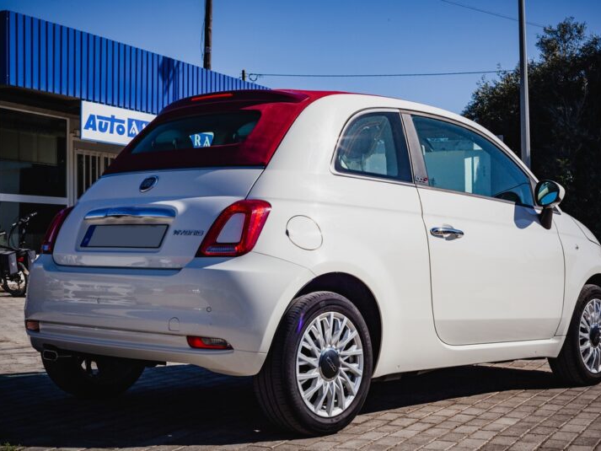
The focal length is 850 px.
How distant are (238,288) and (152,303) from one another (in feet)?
1.56

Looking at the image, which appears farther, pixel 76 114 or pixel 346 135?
pixel 76 114

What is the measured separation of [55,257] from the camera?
4.68 metres

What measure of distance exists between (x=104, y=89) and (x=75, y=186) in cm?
313

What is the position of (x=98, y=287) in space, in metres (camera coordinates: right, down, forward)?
(-1.03, 0.32, 4.35)

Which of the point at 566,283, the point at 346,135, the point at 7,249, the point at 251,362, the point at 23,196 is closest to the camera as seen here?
the point at 251,362

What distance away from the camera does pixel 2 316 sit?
11.3 metres

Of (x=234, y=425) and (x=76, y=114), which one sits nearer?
(x=234, y=425)

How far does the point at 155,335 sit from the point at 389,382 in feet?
8.72

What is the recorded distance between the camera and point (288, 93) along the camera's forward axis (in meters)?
4.83

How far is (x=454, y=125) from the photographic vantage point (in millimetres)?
5526

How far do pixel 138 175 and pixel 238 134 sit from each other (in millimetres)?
612

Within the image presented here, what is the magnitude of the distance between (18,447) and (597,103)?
29333mm

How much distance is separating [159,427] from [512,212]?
2.65 m

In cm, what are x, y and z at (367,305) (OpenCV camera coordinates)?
(36, 43, 457)

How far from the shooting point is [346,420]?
4.39m

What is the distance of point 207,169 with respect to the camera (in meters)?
4.45

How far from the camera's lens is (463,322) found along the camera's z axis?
5.03 meters

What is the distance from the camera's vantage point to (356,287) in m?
4.50

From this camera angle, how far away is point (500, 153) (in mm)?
5837

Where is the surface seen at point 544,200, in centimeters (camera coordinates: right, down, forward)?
(167, -17, 578)

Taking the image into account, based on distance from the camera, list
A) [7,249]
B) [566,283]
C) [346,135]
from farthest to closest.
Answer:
[7,249] → [566,283] → [346,135]

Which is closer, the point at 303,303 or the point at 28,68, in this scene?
the point at 303,303
